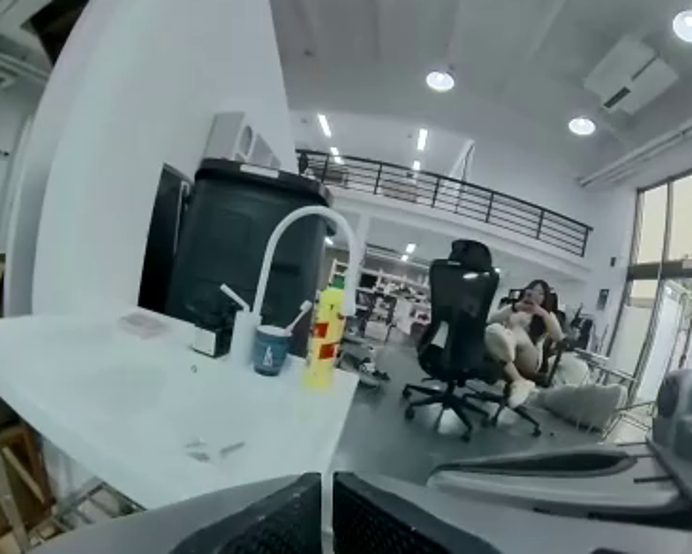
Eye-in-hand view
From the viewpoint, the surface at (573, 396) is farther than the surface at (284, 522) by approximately 7 ft.
